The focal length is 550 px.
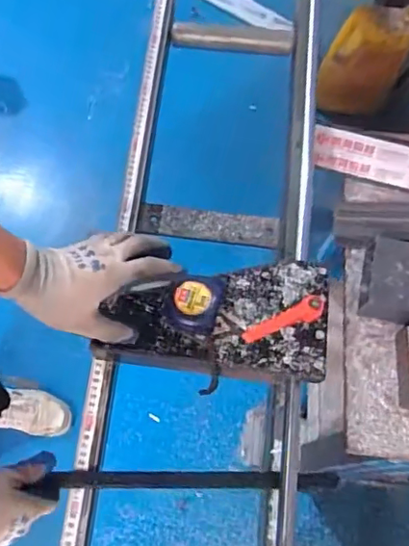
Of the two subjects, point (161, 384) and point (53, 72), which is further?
point (53, 72)

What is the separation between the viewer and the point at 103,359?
0.679 meters

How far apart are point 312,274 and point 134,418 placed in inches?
32.06

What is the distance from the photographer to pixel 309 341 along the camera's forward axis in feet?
2.110

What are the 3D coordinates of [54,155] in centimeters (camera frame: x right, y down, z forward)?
(-51.3, -39.1, 183.4)

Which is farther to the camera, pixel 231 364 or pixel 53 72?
pixel 53 72

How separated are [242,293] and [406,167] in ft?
1.235

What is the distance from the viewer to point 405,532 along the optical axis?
4.119 ft

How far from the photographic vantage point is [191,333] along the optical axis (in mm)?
639

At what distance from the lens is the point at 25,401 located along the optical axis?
4.140 ft

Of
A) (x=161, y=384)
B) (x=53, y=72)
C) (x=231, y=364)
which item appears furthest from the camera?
(x=53, y=72)

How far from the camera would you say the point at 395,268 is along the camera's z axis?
30.46 inches

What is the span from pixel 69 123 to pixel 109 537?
1.276 m

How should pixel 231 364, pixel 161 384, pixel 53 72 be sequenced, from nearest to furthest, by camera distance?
1. pixel 231 364
2. pixel 161 384
3. pixel 53 72

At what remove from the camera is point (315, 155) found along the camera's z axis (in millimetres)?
865

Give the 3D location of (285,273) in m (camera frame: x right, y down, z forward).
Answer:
(0.093, 0.004, 0.670)

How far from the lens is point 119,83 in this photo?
174.0 cm

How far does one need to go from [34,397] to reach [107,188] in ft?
2.596

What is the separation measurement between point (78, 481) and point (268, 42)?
0.713 m

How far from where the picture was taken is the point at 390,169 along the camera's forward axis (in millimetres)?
870

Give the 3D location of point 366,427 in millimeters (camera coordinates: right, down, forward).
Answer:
(206, 203, 730)

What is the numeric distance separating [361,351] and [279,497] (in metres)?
0.239
